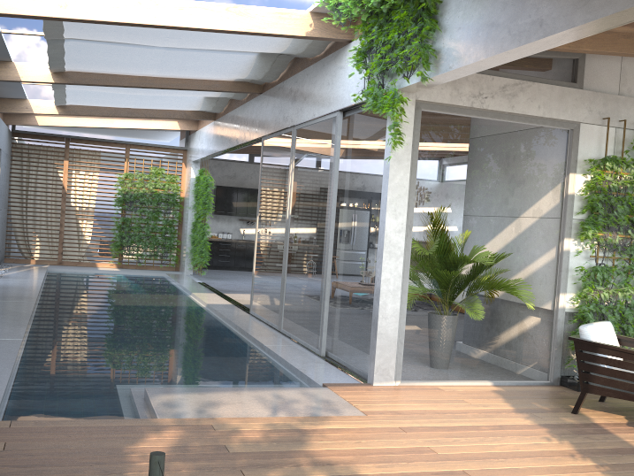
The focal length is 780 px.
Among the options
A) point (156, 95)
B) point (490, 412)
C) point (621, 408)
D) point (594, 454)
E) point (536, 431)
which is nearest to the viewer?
point (594, 454)

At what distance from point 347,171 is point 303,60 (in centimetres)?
236

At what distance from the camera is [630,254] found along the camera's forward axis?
7.76 m

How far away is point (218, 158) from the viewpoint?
22.0 metres

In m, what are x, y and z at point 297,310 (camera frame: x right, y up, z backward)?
(-0.24, -0.90, -9.73)

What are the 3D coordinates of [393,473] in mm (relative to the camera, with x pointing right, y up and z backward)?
(453, -1402, -4634)

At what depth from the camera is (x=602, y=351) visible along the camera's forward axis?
6408 mm

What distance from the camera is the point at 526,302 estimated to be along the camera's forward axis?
7690 mm

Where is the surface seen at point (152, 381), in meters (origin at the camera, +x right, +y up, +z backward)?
(-1.49, -1.30, -7.16)

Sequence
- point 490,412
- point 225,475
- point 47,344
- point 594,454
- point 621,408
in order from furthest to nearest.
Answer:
point 47,344
point 621,408
point 490,412
point 594,454
point 225,475

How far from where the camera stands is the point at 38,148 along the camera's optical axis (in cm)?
1950

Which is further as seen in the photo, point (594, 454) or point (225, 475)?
point (594, 454)

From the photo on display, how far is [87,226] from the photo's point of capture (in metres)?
20.0

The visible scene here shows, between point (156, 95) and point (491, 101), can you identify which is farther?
point (156, 95)

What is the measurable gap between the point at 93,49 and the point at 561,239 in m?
6.25

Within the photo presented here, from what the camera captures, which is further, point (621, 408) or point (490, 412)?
point (621, 408)

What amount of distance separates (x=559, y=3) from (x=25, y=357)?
19.6 feet

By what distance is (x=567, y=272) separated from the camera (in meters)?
7.77

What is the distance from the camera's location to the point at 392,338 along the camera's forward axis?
722cm

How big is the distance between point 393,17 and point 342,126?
2.30 m

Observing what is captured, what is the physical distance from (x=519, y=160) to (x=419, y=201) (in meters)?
1.14

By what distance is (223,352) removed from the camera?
8930 millimetres

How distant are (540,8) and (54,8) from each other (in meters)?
4.68
